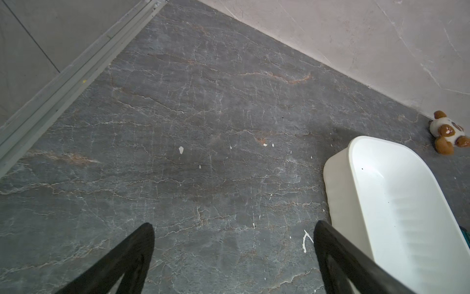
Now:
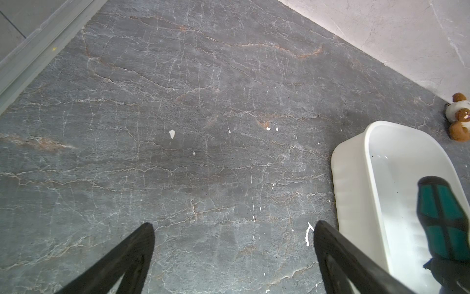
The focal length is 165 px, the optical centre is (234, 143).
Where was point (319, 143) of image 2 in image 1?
[311, 157]
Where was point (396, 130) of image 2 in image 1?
[378, 144]
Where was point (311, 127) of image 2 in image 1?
[304, 143]
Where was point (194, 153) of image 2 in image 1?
[200, 167]
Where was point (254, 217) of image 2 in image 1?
[254, 224]
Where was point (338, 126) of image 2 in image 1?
[328, 142]
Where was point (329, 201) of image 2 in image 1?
[323, 210]
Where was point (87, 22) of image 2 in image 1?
[113, 60]
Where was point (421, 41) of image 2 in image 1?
[398, 67]
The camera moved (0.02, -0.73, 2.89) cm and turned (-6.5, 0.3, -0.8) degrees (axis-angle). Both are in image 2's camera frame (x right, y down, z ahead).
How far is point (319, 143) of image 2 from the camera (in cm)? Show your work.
Same point in image 1: (311, 157)
Lens distortion: small
With the camera's turn undone = (311, 157) rotated by (6.5, -0.3, 0.8) degrees = (310, 139)
Disparity in x = 310 − 319 = -9 px, too small to triangulate
Estimated depth ≈ 25.0 cm
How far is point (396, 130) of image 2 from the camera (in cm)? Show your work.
Same point in image 1: (378, 144)
Lens distortion: small
With the camera's turn undone = (378, 144) rotated by (6.5, -0.3, 0.8) degrees = (377, 127)
Disparity in x = 377 − 396 = -19 px
Pixels from centre = 377 − 234 = 143 px
Depth = (focal length × move right − pixels from centre × move ahead) / disparity = (165 × 0.02 − 143 × 2.89) / (-19) = (3.3 − 413.27) / (-19) = -409.97 / (-19) = 21.6 cm
